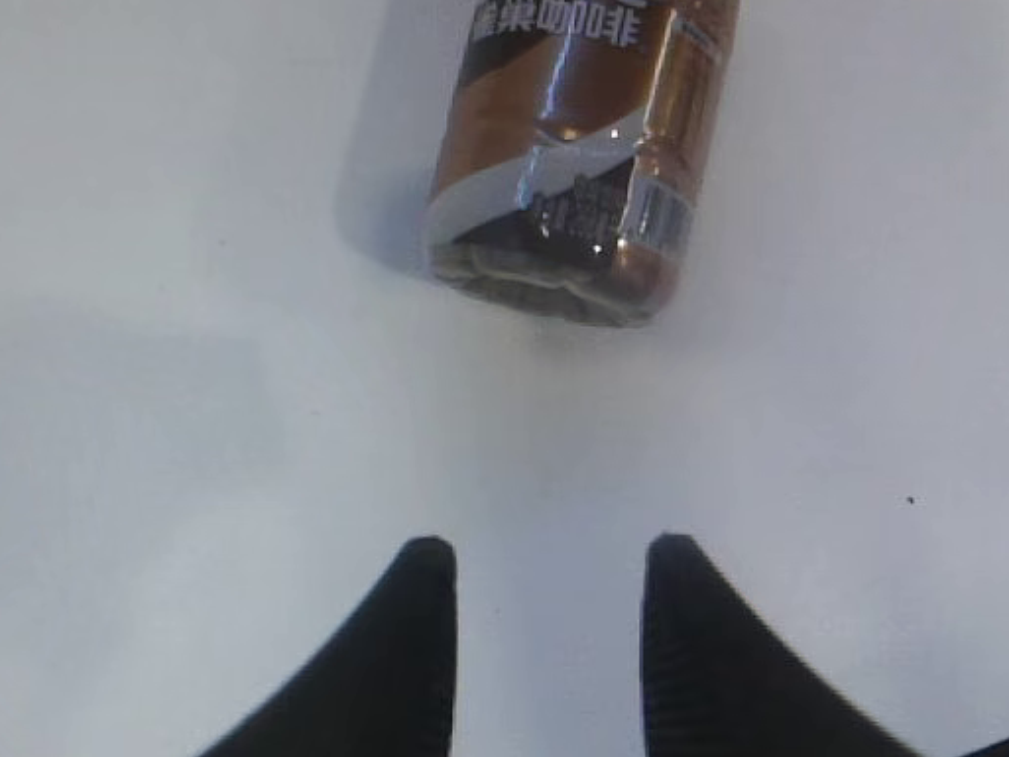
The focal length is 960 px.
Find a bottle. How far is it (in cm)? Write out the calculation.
Pixel: (600, 38)
Edges: (460, 72), (711, 129)
Size in pixels = sqrt((711 - 460)**2 + (129 - 72)**2) = 257 px
True size ~ 5.4 cm
Distance from the camera = focal length * true size / size in pixels = 960 * 5.4 / 257 = 20.2 cm
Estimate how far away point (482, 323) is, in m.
0.246
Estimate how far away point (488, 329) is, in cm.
24.6
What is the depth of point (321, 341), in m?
0.241
